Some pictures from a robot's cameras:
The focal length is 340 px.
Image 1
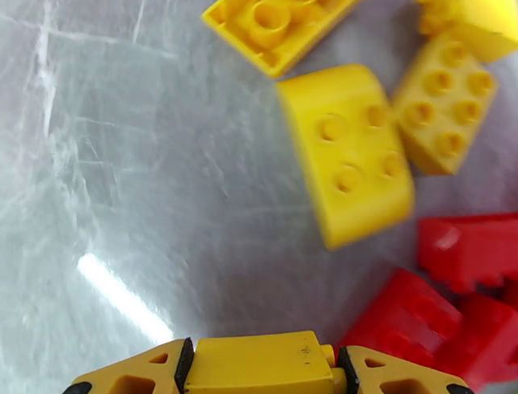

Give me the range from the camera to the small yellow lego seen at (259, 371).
7.6 centimetres

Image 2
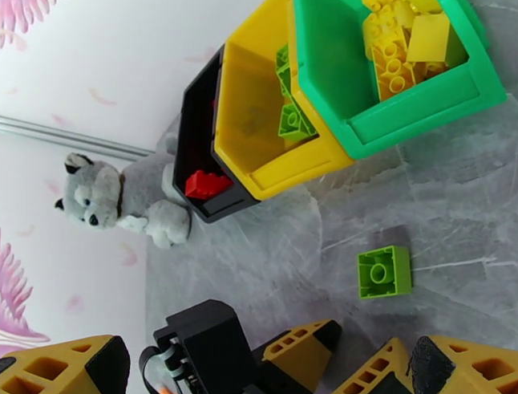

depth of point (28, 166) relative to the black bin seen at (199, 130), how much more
25.5 centimetres

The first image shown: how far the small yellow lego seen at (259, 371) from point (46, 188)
10.6 centimetres

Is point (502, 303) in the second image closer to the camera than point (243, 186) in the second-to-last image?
no

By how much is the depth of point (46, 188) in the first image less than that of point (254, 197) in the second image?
20.8 centimetres

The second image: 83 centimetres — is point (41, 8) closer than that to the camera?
yes

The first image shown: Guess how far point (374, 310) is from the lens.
11.8 centimetres

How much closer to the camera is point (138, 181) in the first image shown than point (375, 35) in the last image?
11.8 centimetres

